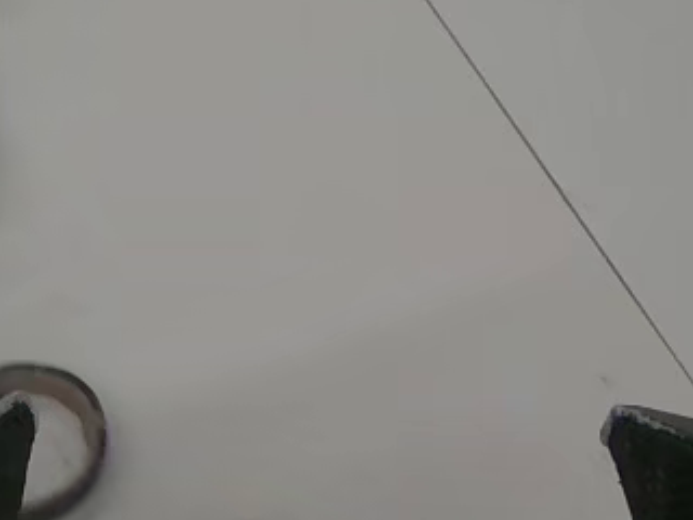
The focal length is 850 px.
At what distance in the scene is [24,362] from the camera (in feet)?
0.71

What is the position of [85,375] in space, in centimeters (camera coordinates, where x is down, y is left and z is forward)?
(3.2, 7.1, 22.4)

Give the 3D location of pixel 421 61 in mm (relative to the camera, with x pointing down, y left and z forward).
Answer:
(-74, -27, 336)

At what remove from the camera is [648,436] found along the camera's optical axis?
94mm

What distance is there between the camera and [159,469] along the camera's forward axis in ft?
0.71

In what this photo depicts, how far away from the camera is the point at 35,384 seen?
0.700ft

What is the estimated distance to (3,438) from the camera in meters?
0.09

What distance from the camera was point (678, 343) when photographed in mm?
305

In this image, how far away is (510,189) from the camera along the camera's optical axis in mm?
318

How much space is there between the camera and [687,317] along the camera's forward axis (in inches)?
12.34

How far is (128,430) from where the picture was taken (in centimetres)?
22.1
